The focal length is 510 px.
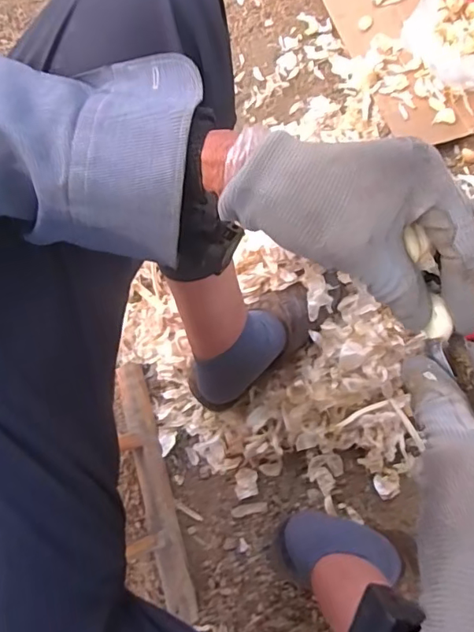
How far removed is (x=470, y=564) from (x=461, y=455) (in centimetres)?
4.4

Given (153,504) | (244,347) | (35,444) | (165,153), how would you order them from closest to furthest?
(165,153)
(35,444)
(244,347)
(153,504)

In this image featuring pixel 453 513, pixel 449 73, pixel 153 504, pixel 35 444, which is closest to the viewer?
pixel 453 513

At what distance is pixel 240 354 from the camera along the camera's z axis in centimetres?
62.7

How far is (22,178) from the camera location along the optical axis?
274 mm

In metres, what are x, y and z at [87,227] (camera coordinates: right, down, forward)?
(-0.083, -0.051, 0.287)

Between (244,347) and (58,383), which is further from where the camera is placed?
(244,347)

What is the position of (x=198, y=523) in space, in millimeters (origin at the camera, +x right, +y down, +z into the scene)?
(-48, 266, 716)

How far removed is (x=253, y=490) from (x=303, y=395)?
0.487ft

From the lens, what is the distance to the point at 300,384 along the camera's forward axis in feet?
2.245

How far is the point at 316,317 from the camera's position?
0.694 meters

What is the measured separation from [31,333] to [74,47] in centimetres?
19.1

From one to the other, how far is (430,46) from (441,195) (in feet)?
2.552

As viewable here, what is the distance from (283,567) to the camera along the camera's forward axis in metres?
0.699

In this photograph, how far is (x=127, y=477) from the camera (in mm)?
731

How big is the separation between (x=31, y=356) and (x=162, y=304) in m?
0.426

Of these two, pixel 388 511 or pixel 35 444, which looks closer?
pixel 35 444

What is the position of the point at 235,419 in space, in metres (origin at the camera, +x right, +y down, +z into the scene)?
(0.000, 0.135, 0.729)

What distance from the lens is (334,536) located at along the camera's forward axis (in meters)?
0.636

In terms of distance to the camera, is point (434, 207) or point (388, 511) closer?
point (434, 207)

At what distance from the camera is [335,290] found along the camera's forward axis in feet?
2.369

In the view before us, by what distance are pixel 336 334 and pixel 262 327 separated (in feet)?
0.420

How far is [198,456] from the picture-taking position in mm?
731
